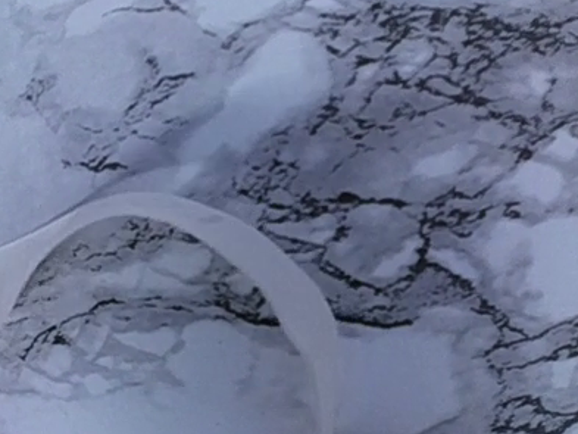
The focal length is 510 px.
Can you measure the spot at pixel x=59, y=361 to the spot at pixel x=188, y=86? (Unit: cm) 6.8 centimeters
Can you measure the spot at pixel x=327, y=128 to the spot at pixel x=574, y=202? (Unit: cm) 5.4 centimeters
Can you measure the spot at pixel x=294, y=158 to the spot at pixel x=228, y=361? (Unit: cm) 4.3 centimeters
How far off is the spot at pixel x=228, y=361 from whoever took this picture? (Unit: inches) 3.9 inches
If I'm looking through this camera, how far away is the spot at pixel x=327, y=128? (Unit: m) 0.103 meters
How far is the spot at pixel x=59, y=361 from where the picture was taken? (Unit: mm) 104 millimeters
